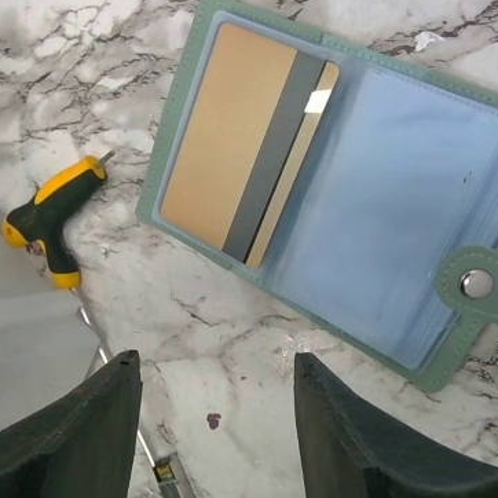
**Question:** If a sorter got both items wrong, which would it have put in the 'small' bin: the sage-green card holder at (384,194) or the gold credit card at (264,90)?
**Answer:** the sage-green card holder

**Question:** Which would be more likely to stick out past the edges of a small coaster if placed on it, the gold credit card at (264,90) or the sage-green card holder at (384,194)?
**Answer:** the sage-green card holder

